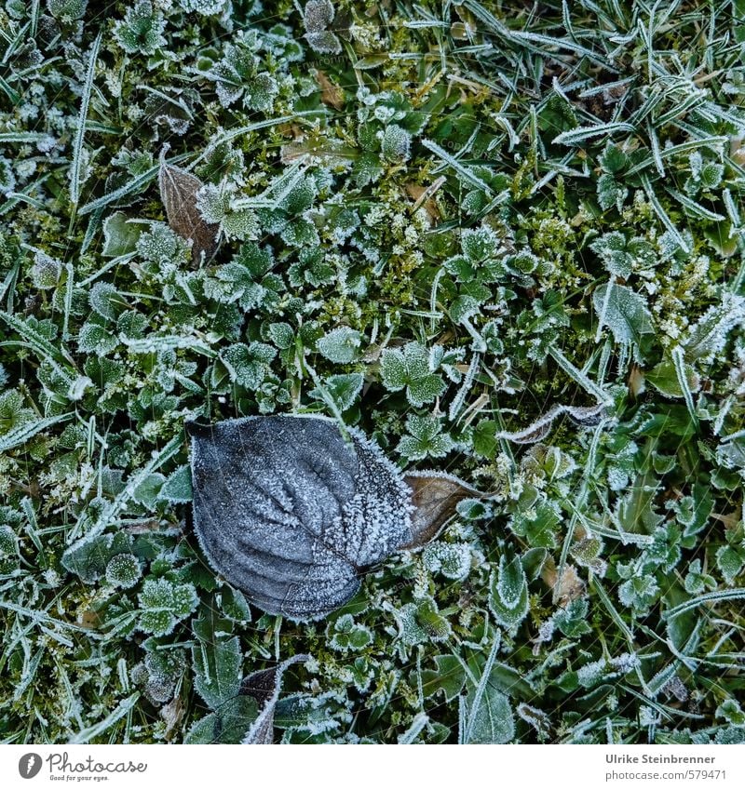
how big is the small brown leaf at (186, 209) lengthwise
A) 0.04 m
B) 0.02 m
A

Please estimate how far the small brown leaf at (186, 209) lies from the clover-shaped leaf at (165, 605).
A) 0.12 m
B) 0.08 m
A

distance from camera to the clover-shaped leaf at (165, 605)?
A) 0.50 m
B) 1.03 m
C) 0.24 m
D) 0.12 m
C

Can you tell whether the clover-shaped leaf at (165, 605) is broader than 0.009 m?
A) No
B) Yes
B

